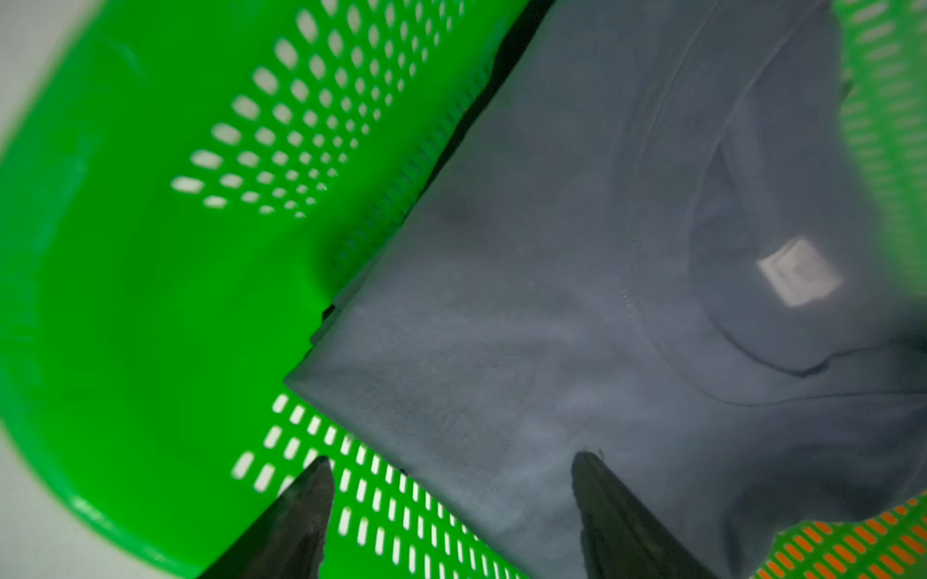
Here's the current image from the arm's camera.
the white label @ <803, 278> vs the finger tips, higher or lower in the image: higher
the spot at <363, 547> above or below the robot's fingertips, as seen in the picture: below
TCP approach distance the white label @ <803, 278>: 6.7 cm
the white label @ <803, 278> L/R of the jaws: right
